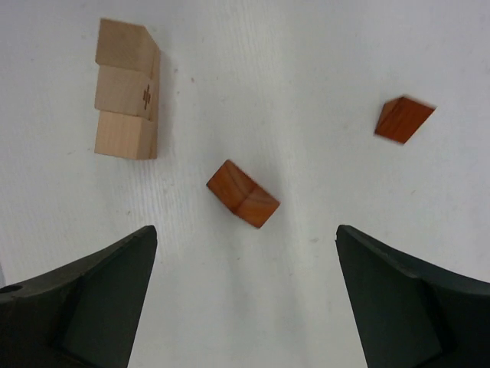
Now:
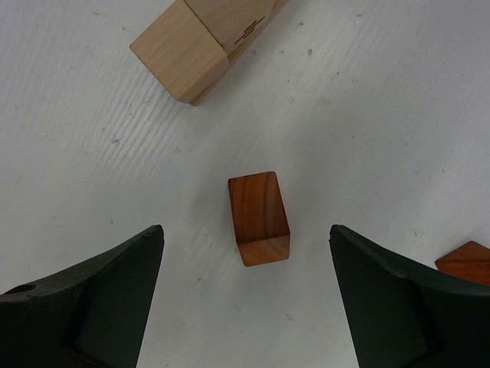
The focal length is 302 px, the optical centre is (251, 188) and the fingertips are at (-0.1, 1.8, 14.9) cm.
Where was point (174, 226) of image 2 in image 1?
[196, 237]
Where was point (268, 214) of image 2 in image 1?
[239, 184]
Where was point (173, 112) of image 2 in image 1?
[146, 171]
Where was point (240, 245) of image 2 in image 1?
[236, 213]
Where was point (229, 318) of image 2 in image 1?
[276, 270]
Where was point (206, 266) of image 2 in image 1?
[233, 246]
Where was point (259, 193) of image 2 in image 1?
[227, 177]
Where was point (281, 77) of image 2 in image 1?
[189, 106]
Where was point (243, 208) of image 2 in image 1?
[224, 193]
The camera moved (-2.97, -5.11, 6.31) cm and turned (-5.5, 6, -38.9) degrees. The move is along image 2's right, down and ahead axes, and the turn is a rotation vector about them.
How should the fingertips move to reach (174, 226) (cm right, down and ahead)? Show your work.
In image 1: (196, 237)
Lens distortion: small
Without the rotation = (196, 237) rotated by (5.5, -6, 38.9) degrees = (156, 154)
Shift in y = 154 - 226 = -72 px
Pixels from centre = 154 - 188 = -34 px
Depth = (focal length * move down - pixels from centre * move ahead) / shift = (302 * (-5.11) - (-34) * 6.31) / (-72) = (-1543.22 - (-214.54)) / (-72) = -1328.68 / (-72) = 18.5 cm
Right of the camera = (x - centre x) * depth / focal length = (174 - 251) * 18.5 / 302 = -4.7 cm
Down from the camera = (y - centre y) * depth / focal length = (226 - 188) * 18.5 / 302 = 2.3 cm
From the fingertips = (right, down, depth) - fingertips = (-4.7, 2.3, 18.5) - (-0.1, 1.8, 14.9) = (-4.6, 0.5, 3.6) cm
Between the fingers? no
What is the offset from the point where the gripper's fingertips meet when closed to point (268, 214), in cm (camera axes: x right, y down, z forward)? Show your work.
In image 1: (239, 184)
Lens distortion: small
Without the rotation = (239, 184) rotated by (5.5, -6, 38.9) degrees = (224, 140)
Shift in y = 140 - 214 = -74 px
Pixels from centre = 140 - 188 = -48 px
Depth = (focal length * move down - pixels from centre * move ahead) / shift = (302 * (-5.11) - (-48) * 6.31) / (-74) = (-1543.22 - (-302.88)) / (-74) = -1240.34 / (-74) = 16.8 cm
Right of the camera = (x - centre x) * depth / focal length = (268 - 251) * 16.8 / 302 = 0.9 cm
Down from the camera = (y - centre y) * depth / focal length = (214 - 188) * 16.8 / 302 = 1.4 cm
From the fingertips = (right, down, depth) - fingertips = (0.9, 1.4, 16.8) - (-0.1, 1.8, 14.9) = (1.0, -0.4, 1.9) cm
Between the fingers? maybe
